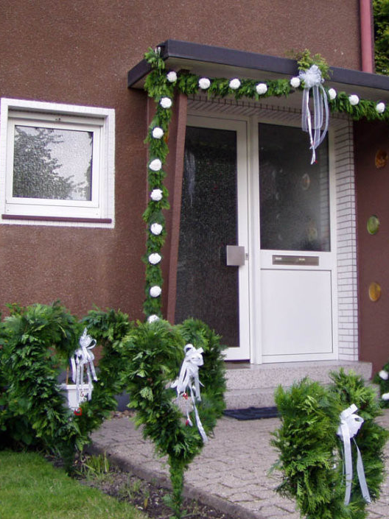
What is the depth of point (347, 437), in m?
2.271
